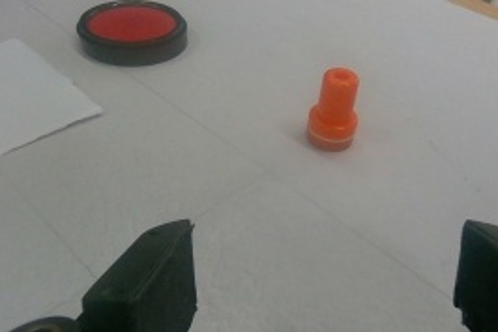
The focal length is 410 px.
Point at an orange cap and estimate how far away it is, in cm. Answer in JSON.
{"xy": [332, 115], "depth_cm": 20.5}
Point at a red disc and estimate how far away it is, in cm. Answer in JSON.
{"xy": [126, 23], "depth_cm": 26.6}
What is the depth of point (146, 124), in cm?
21.8
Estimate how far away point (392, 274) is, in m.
0.169
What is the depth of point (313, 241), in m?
0.176
